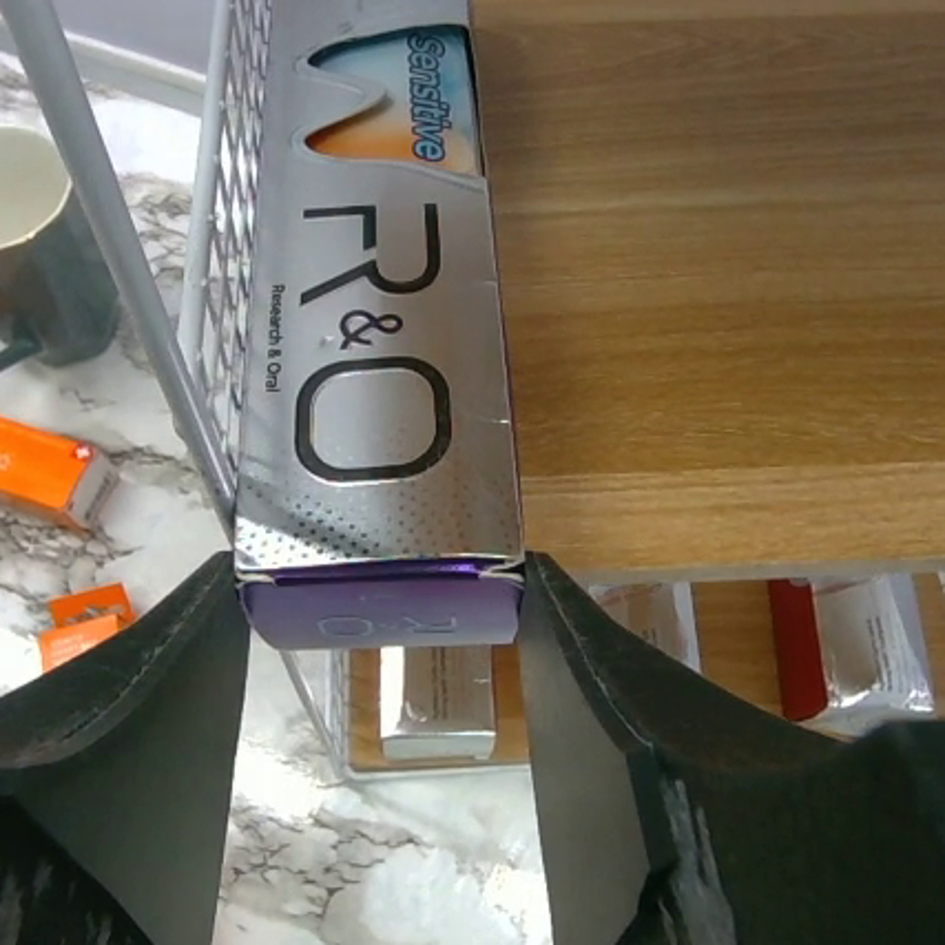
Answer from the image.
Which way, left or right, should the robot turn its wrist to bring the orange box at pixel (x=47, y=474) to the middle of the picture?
left
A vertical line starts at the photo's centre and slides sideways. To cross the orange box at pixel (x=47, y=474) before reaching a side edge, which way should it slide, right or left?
left
